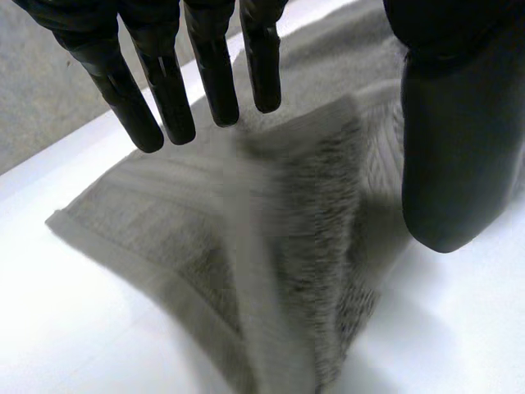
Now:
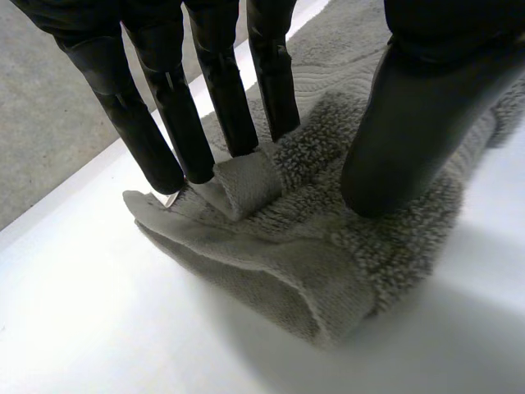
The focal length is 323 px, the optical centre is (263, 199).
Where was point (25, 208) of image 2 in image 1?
[89, 118]
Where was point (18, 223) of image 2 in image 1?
[88, 129]
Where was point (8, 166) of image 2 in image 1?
[82, 78]
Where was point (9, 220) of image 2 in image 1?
[75, 126]
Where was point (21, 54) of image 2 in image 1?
out of view
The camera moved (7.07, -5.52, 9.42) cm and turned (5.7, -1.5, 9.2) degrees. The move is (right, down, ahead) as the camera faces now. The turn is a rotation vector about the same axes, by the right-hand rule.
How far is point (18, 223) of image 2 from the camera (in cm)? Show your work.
In image 1: (88, 129)
Lens distortion: small
With the camera's turn undone = (88, 129) rotated by (-5.7, 1.5, -9.2) degrees = (95, 190)
Parallax in x = 95 - 18 = 77 px
Pixels from centre = 95 - 263 = -168 px
Depth = (focal length × move right - pixels from centre × move ahead) / parallax = (323 × 7.07 - (-168) × 9.42) / 77 = (2283.61 - (-1582.56)) / 77 = 3866.17 / 77 = 50.2 cm
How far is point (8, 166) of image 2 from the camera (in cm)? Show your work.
In image 1: (82, 78)
Lens distortion: small
With the camera's turn undone = (82, 78) rotated by (-5.7, 1.5, -9.2) degrees = (84, 143)
Parallax in x = 84 - 8 = 76 px
Pixels from centre = 84 - 263 = -179 px
Depth = (focal length × move right - pixels from centre × move ahead) / parallax = (323 × 7.07 - (-179) × 9.42) / 76 = (2283.61 - (-1686.18)) / 76 = 3969.79 / 76 = 52.2 cm
